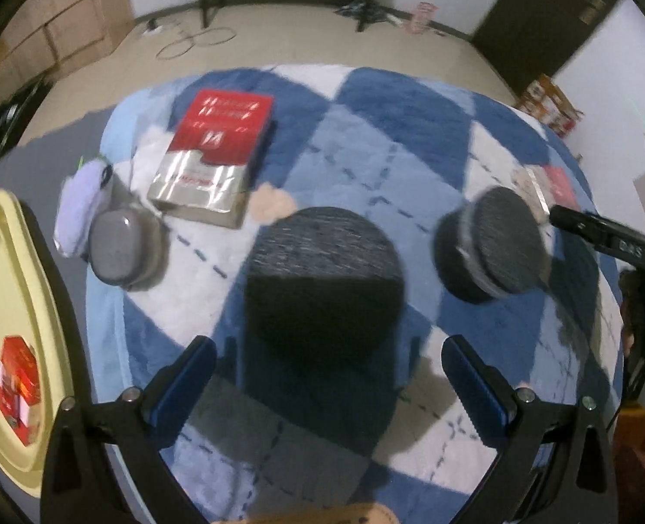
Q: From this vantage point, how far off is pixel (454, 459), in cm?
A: 14.3
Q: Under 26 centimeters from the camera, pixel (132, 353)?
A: yes
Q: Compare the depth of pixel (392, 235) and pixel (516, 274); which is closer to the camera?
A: pixel (516, 274)
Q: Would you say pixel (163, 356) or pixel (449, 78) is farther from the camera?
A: pixel (449, 78)
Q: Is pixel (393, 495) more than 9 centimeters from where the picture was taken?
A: yes
